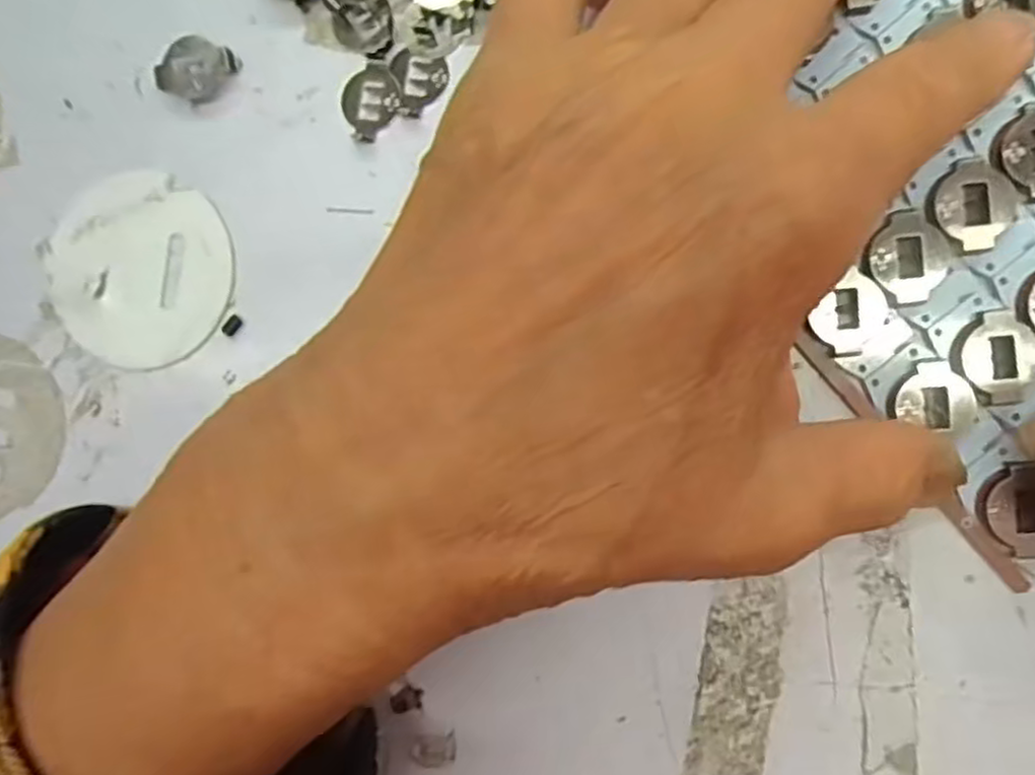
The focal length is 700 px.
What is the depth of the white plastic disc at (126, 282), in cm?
19.5
